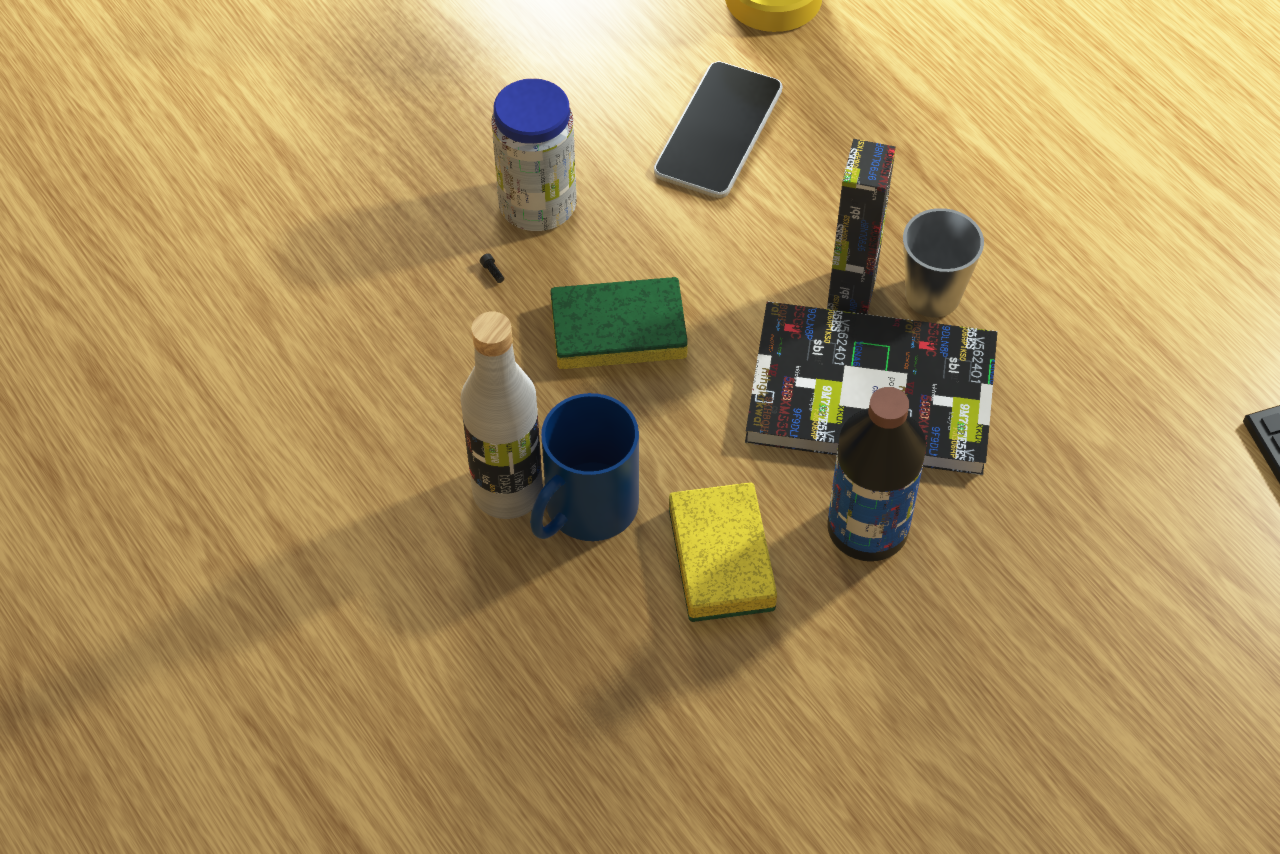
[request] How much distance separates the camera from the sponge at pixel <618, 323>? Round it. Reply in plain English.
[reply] The camera sees the sponge at pixel <618, 323> at a depth of 1.9 m.
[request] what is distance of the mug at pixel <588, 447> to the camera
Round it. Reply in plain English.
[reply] In camera coordinates, the mug at pixel <588, 447> has a depth of 1.8 m.
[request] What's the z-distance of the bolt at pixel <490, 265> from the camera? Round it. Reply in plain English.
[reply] The estimated depth of the bolt at pixel <490, 265> from the camera is 1.9 m.
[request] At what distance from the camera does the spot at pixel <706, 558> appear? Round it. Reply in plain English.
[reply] The estimated depth of the spot at pixel <706, 558> from the camera is 1.7 m.
